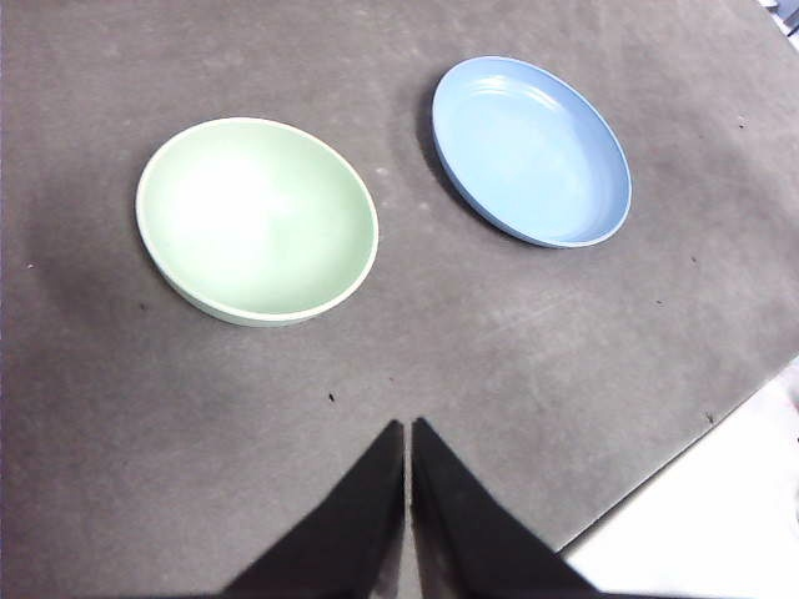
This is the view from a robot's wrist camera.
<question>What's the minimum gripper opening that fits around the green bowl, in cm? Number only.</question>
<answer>13.7</answer>
